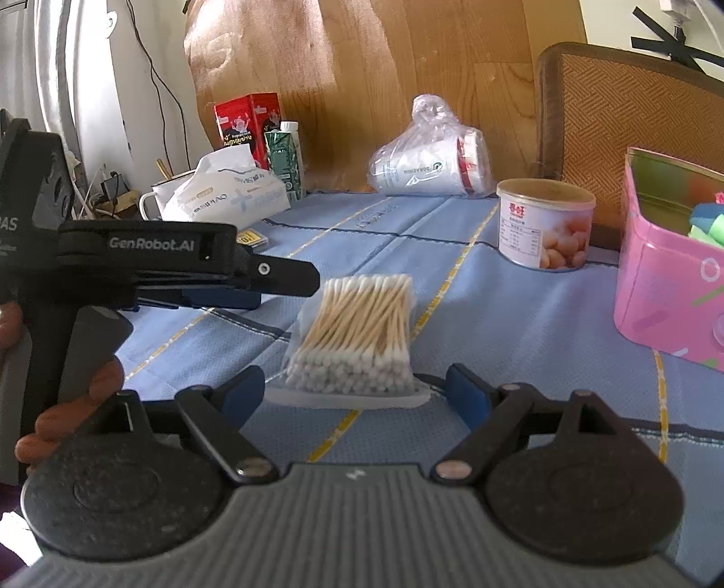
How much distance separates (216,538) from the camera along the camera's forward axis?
3.7 cm

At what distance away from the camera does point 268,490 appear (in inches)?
1.95

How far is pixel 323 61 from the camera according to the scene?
18.78 inches

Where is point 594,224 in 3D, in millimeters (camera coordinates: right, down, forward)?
(247, -68, 275)

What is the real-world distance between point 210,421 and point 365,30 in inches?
22.17

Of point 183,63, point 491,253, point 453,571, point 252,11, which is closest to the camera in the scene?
point 453,571

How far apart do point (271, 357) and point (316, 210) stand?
0.931 ft

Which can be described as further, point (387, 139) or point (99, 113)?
point (99, 113)

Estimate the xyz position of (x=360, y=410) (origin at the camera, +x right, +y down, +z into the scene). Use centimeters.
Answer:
(0.3, 5.4, 14.3)

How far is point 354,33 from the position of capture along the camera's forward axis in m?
0.43

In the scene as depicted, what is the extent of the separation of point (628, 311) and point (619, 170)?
0.30 metres

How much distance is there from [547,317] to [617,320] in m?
0.05

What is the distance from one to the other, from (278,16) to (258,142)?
26.5cm

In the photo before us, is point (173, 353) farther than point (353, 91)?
No

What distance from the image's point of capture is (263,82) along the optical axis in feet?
1.79

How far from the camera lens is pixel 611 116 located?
0.29 m

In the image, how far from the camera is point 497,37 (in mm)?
337

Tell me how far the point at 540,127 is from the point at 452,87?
14.1 centimetres

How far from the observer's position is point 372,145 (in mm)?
527

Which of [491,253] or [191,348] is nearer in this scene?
[191,348]

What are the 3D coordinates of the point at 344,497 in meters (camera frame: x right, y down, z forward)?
(-0.002, 0.035, 0.049)

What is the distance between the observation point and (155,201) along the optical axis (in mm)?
466

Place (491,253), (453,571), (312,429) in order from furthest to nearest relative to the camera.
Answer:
(491,253) → (312,429) → (453,571)
